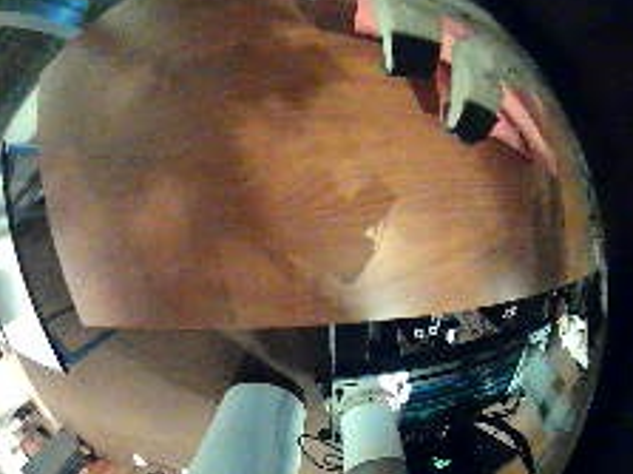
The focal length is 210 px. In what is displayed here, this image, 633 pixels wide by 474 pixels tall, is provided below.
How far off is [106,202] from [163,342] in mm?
1265

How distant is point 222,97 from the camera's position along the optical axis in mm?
200

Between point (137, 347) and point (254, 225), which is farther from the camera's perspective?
point (137, 347)

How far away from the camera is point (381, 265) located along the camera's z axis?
0.769 feet

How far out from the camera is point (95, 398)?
100.9cm

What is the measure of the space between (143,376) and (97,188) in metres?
1.721

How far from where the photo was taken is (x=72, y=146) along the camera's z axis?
0.579ft

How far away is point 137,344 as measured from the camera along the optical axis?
976 millimetres

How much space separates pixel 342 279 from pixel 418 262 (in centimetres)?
8.7

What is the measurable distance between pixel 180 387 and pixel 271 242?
62.74 inches

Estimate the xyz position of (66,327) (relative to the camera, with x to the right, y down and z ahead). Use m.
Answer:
(-2.215, 0.736, 0.892)

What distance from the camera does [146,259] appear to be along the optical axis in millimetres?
211

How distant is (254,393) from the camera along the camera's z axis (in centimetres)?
86.2

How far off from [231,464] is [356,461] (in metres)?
0.701

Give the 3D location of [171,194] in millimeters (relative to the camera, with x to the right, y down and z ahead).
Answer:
(-157, -57, 206)

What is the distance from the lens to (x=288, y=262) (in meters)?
0.226

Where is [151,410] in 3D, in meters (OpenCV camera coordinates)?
(-1.338, 1.532, 1.061)

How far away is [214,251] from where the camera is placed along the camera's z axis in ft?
0.714

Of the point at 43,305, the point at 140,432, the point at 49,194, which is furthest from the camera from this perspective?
the point at 140,432

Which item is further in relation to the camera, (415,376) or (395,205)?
(415,376)

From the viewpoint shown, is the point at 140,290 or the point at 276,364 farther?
the point at 276,364

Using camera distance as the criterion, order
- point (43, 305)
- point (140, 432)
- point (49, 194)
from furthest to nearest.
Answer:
point (140, 432), point (43, 305), point (49, 194)

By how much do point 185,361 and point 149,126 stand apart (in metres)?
1.391
